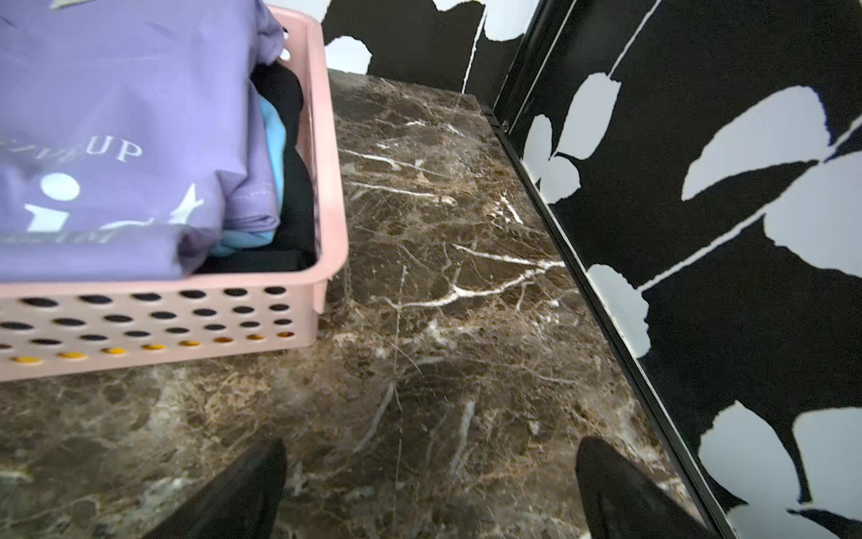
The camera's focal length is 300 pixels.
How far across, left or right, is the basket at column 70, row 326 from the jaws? 14.0 centimetres left.
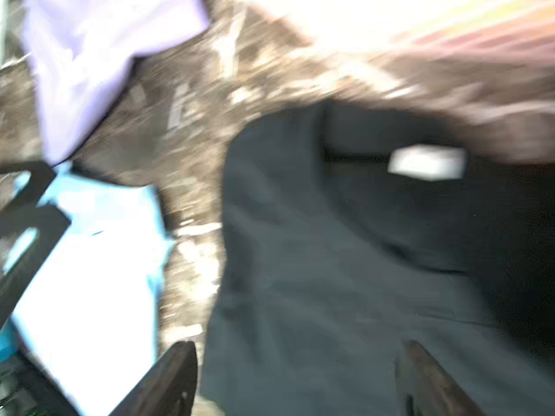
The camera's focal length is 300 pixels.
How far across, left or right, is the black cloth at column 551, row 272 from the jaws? 12.2 centimetres right.
